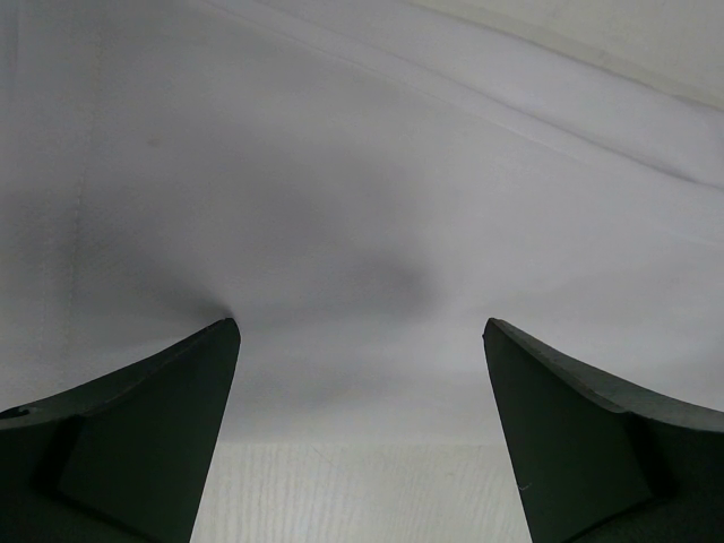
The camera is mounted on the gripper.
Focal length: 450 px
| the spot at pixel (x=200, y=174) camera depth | 15.1 cm |
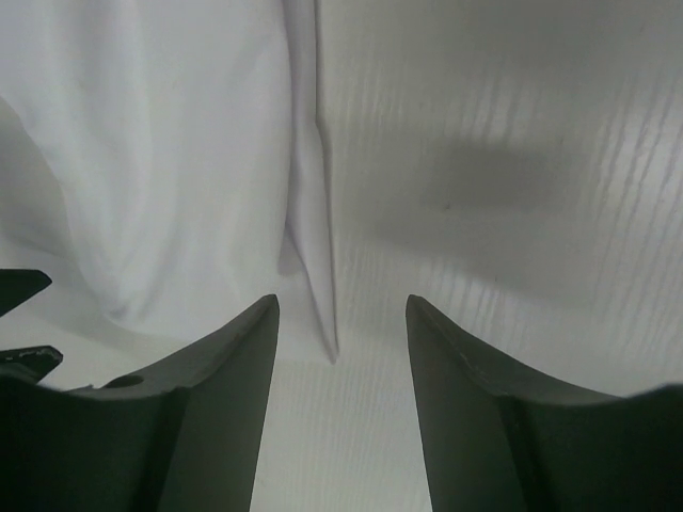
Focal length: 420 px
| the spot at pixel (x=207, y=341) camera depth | 9.9 cm |
